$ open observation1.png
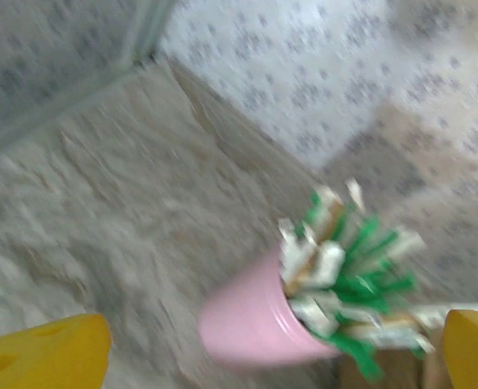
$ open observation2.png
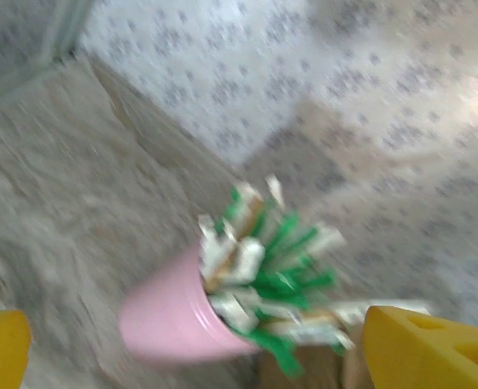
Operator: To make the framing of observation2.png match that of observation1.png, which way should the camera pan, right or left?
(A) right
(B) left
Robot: (B) left
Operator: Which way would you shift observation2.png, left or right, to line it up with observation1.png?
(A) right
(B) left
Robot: (A) right
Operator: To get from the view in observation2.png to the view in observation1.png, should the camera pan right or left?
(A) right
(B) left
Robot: (B) left
